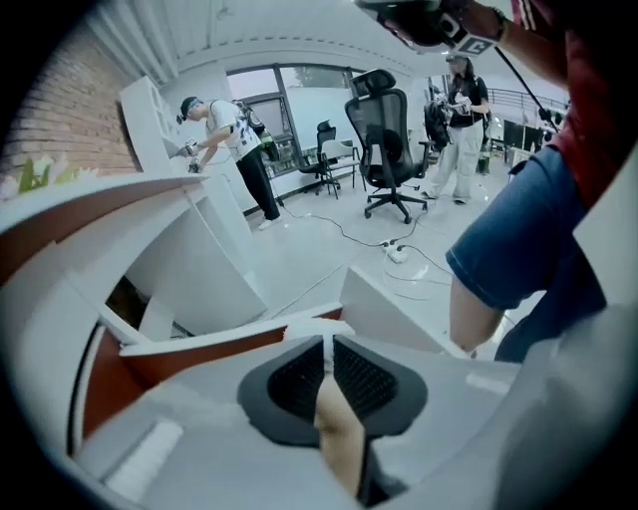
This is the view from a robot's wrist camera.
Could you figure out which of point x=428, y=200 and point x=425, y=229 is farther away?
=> Point x=428, y=200
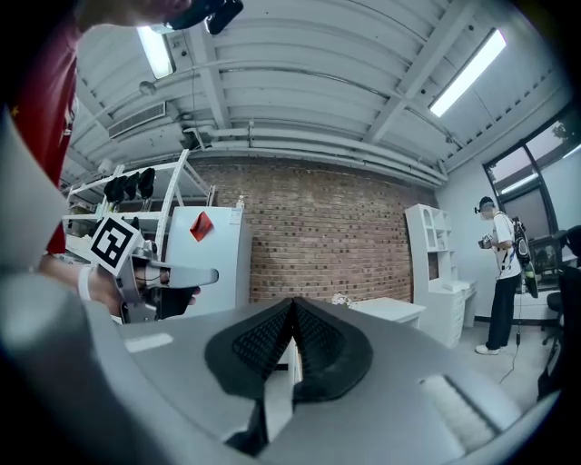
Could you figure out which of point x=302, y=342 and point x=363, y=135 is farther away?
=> Point x=363, y=135
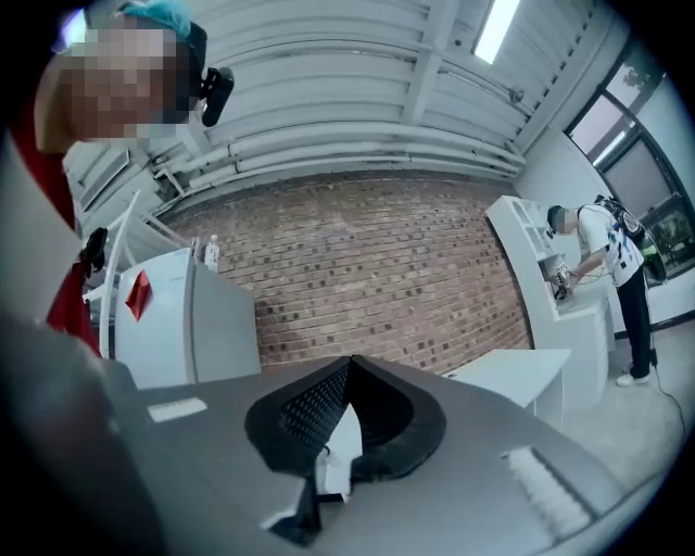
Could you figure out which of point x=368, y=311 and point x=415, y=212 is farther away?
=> Point x=415, y=212
